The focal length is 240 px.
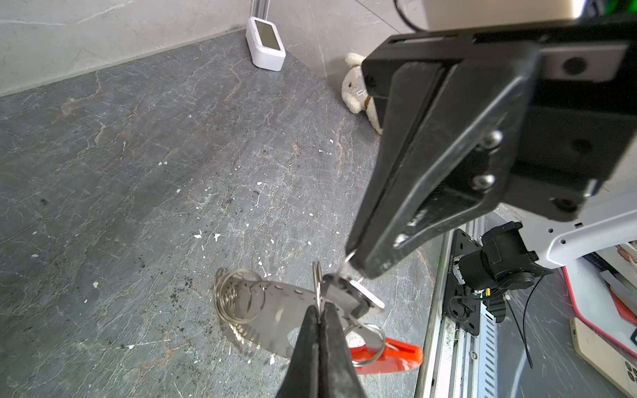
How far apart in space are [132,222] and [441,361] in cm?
49.2

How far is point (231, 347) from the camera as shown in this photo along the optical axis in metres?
0.294

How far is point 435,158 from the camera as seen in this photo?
0.253ft

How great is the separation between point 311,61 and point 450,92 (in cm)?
72.1

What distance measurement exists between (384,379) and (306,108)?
1.674 ft

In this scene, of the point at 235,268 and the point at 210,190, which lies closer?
the point at 235,268

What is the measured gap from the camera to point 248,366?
0.292 metres

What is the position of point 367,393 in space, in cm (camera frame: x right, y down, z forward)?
(6.6, 23.8, 32.3)

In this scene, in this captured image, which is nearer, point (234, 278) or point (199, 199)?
point (234, 278)

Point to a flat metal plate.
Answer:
(276, 314)

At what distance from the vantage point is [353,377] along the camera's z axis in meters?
0.063

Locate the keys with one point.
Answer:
[352,295]

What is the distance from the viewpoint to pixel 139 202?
1.089 feet

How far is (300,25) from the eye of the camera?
65.2cm

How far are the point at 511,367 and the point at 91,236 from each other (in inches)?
26.29

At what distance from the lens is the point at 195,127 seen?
1.389 ft

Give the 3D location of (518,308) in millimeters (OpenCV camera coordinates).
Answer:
(416, 210, 496)

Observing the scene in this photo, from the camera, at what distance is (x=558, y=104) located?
0.082 m

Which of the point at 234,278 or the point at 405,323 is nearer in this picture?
the point at 234,278
